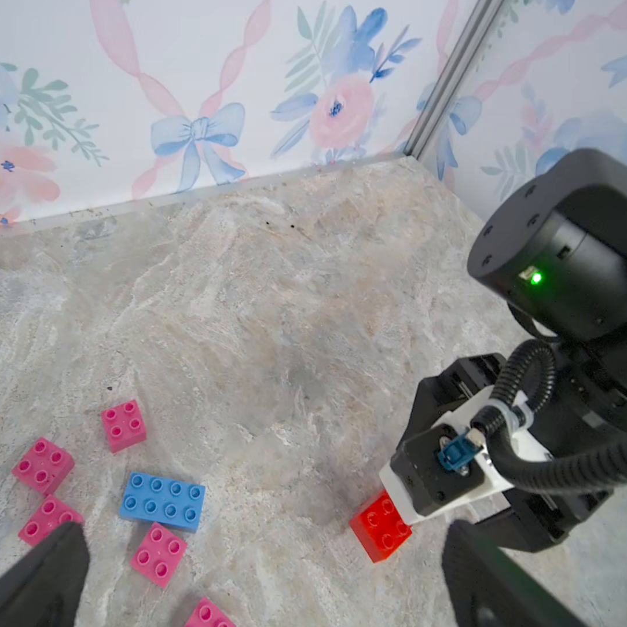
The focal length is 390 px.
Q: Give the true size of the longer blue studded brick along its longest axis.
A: Roughly 64 mm
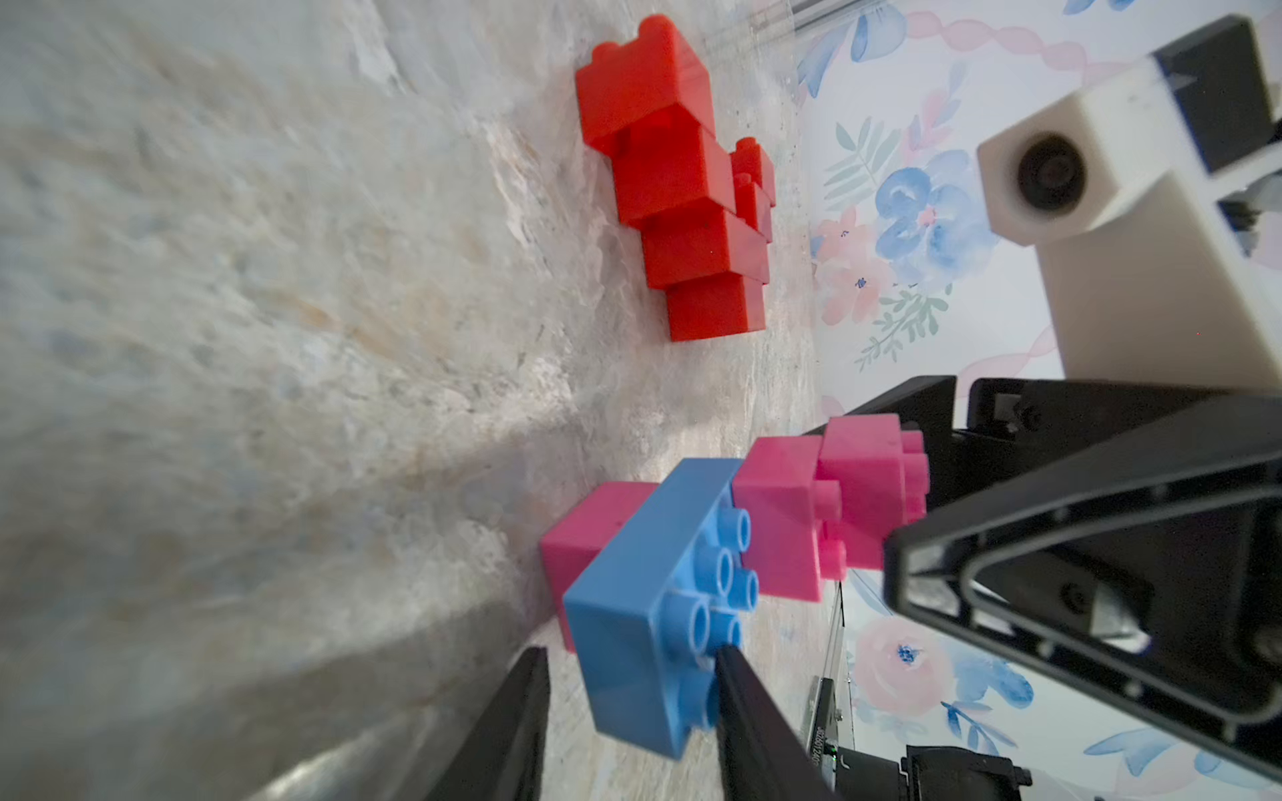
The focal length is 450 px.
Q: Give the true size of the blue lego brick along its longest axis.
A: Roughly 65 mm
